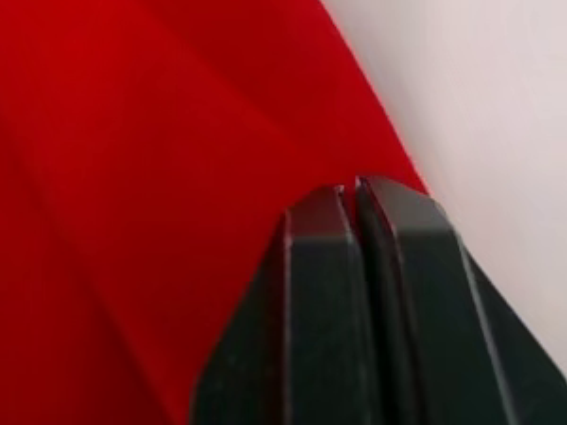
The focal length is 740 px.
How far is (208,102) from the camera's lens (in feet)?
0.36

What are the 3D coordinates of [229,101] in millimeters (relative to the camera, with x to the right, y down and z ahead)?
(-8, -17, 109)

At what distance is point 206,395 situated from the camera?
6.4 cm

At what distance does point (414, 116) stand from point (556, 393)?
5.9 cm

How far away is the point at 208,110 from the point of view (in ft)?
0.36

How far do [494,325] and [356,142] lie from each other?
0.04m

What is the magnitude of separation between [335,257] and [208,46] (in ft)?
0.18

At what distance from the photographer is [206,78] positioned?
11.0cm

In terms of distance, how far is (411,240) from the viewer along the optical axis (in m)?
0.07

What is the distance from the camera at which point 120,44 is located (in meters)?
0.11

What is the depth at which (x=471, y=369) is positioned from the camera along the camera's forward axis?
62 millimetres

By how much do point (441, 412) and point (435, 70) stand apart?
0.07 metres

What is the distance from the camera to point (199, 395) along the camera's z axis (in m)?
0.06

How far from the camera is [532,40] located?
0.375 feet

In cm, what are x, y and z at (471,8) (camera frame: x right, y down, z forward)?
(3.0, -3.3, 11.6)

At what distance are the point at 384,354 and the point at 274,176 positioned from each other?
0.04 meters

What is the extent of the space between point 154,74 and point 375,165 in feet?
0.12

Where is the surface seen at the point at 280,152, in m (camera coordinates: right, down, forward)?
(0.000, -0.009, 0.106)
